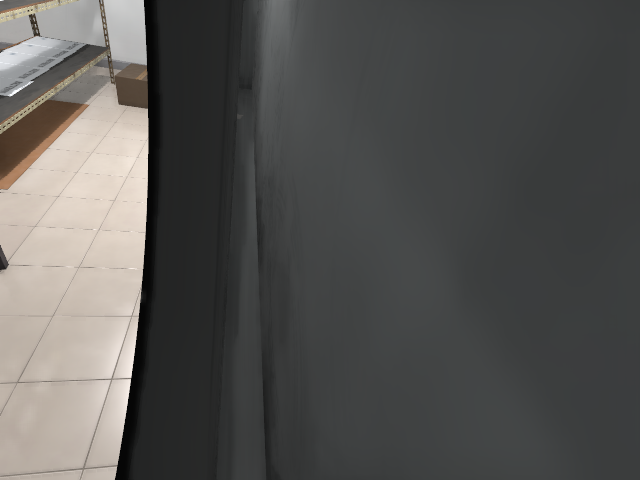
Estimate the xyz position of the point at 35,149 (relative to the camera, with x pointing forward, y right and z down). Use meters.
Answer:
(2.473, -1.976, -0.629)

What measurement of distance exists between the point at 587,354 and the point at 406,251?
17.6 cm

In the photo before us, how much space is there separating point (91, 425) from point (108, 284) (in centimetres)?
67.5

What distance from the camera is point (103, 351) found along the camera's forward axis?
1419 millimetres

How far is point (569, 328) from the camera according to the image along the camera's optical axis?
16.7cm

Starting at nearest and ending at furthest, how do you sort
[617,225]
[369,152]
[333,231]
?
[617,225] → [369,152] → [333,231]

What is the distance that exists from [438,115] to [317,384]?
48.1 centimetres

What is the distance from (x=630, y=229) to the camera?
0.471ft

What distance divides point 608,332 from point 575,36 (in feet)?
0.46

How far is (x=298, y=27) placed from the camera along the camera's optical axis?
3.355ft

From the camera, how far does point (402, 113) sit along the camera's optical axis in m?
0.35

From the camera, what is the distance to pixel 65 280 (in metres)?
1.66

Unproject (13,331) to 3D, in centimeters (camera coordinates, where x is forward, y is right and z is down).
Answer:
(141.3, -121.6, 36.3)

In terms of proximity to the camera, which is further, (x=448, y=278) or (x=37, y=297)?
(x=37, y=297)

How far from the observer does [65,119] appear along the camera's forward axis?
291.2 centimetres

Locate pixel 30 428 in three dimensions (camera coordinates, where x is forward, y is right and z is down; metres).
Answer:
(1.164, -0.946, 0.616)

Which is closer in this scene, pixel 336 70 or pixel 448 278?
pixel 448 278

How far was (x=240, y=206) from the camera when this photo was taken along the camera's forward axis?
241.3 cm

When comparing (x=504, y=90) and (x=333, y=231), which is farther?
(x=333, y=231)

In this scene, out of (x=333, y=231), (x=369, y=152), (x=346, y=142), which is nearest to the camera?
(x=369, y=152)

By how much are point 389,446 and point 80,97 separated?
4.07m

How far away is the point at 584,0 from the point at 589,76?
38mm

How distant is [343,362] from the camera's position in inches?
18.88
